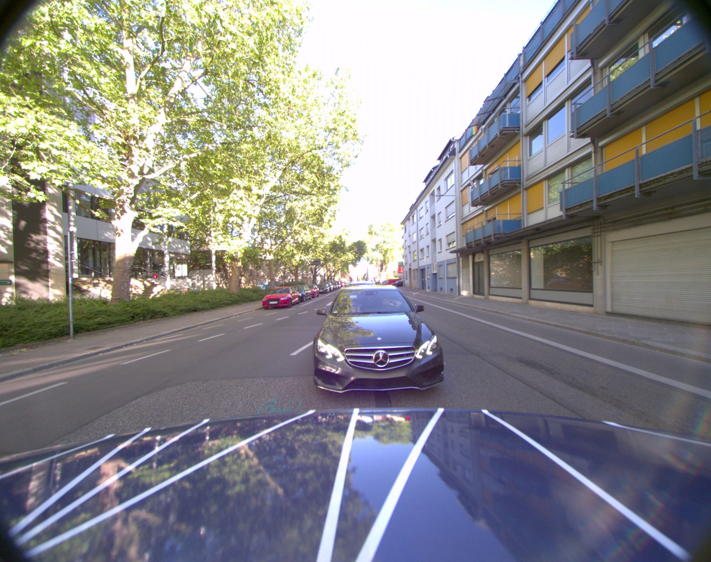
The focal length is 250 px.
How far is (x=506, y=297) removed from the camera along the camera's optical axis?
48.8 feet

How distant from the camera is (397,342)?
3355 mm

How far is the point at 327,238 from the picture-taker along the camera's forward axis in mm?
42513

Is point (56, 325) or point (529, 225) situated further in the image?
point (529, 225)

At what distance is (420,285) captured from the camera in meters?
36.3

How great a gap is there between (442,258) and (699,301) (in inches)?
777

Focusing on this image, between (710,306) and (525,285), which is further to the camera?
(525,285)

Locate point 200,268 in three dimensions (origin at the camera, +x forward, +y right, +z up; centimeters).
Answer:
(4093, -2563, 247)

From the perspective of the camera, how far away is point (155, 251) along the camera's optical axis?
26.8 metres

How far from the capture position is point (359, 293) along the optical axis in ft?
17.6

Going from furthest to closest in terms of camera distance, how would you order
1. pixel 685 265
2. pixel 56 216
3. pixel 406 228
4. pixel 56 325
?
pixel 406 228, pixel 56 216, pixel 56 325, pixel 685 265

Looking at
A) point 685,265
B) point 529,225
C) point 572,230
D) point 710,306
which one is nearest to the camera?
point 710,306

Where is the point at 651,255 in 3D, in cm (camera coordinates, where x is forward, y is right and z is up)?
(751, 887, 84)

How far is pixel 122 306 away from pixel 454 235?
22926 mm

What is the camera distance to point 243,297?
61.3 ft

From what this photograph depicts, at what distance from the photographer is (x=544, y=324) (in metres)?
8.66

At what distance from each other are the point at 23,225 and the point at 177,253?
18.0 m

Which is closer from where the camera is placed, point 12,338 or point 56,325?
point 12,338

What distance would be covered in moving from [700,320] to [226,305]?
19994 mm

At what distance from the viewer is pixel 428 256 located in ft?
102

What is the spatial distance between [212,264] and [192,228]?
2388cm

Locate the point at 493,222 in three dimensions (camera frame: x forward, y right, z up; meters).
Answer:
(16.09, 8.82, 3.97)

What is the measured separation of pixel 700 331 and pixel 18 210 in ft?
87.3
